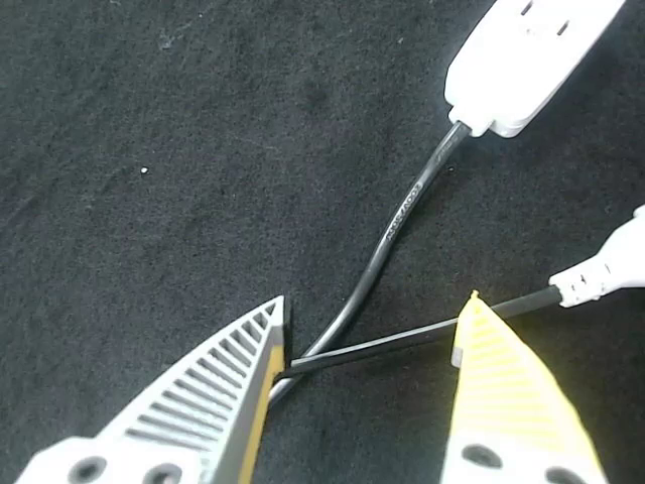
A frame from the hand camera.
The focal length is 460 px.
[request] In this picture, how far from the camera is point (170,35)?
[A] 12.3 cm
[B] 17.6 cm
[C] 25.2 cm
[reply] [B] 17.6 cm
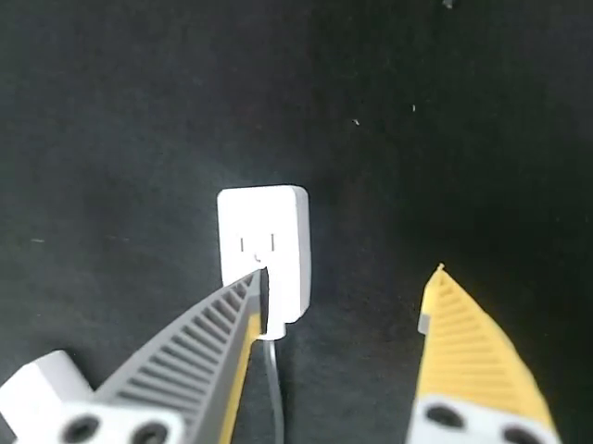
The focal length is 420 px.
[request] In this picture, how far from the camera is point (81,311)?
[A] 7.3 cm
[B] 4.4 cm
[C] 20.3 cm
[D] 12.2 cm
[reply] [C] 20.3 cm
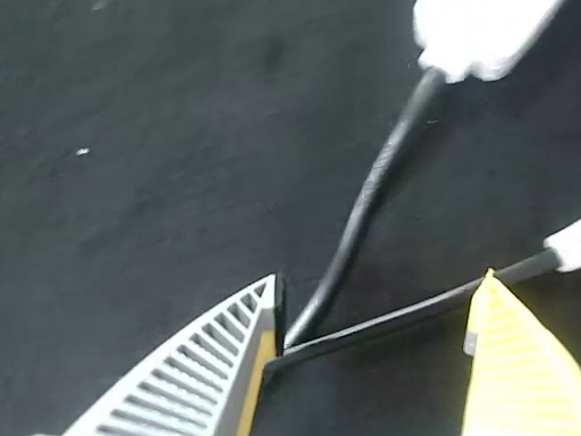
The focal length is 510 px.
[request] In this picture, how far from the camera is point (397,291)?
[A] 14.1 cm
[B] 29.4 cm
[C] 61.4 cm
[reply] [A] 14.1 cm
